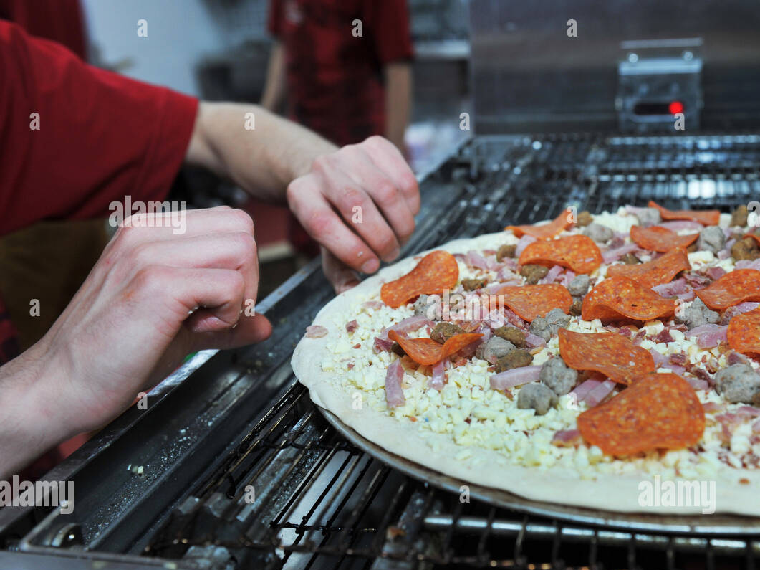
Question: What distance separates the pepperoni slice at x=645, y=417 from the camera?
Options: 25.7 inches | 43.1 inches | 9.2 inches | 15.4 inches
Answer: 15.4 inches

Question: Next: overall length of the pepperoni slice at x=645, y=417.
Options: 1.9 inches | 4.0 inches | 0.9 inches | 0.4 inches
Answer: 1.9 inches

